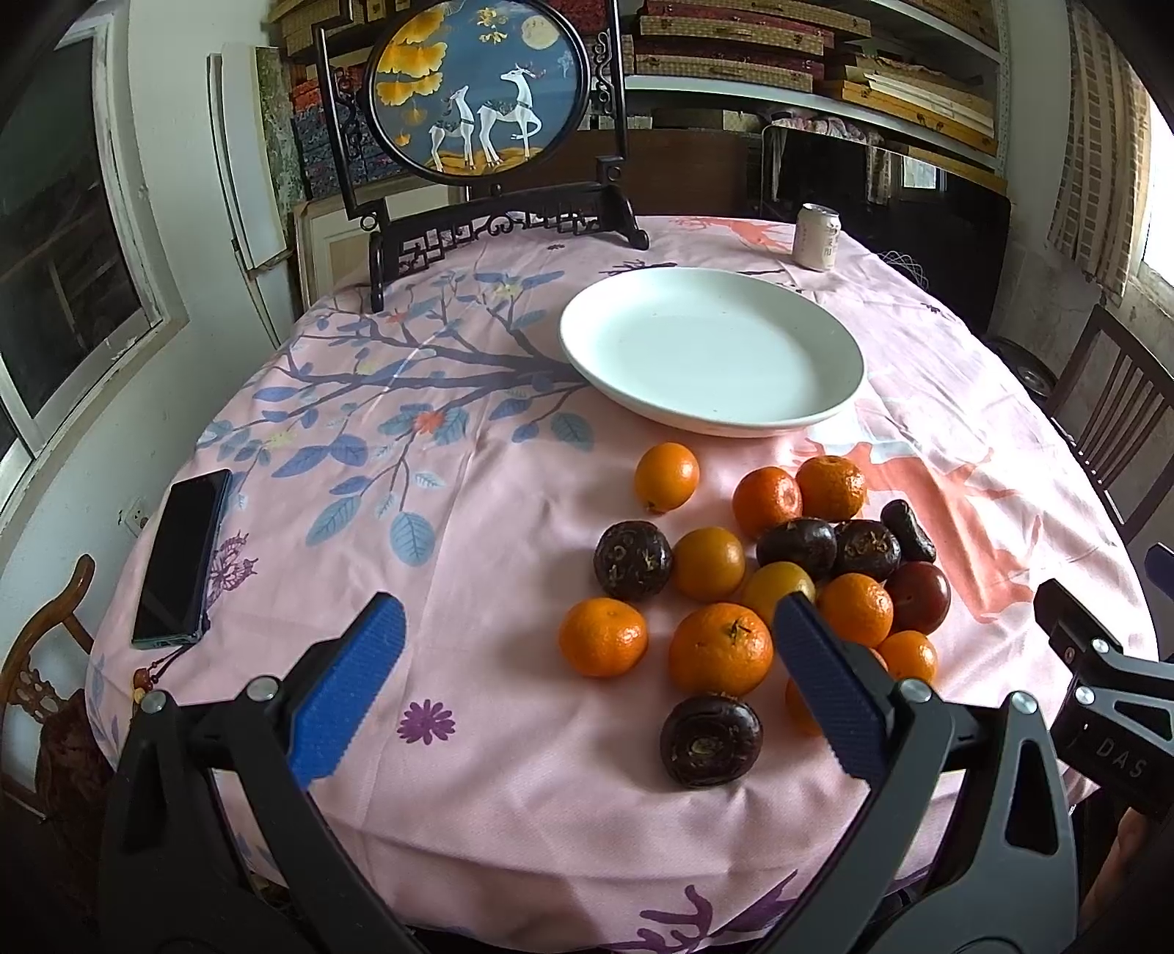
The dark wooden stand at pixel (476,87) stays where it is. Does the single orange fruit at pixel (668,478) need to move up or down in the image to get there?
up

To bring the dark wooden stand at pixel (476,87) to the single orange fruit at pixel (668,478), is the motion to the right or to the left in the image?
right

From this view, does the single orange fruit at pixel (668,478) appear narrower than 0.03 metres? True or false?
false

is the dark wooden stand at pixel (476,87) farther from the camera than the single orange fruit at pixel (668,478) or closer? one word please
farther

